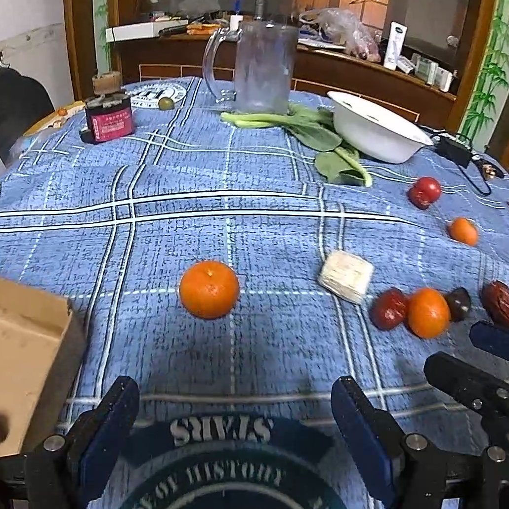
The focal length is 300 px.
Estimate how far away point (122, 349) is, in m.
0.16
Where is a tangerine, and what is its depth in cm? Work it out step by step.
Pixel: (210, 284)
Edge pixels: (182, 276), (235, 303)
Span in the image = √((235 − 182)² + (303 − 276)²) = 59 px
Actual span ≈ 3.3 cm
Distance = focal length × actual span / span in the image = 300 × 3.3 / 59 = 16.8 cm
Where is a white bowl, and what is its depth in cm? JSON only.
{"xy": [383, 135], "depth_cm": 28.5}
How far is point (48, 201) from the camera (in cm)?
21.7
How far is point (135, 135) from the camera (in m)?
0.28
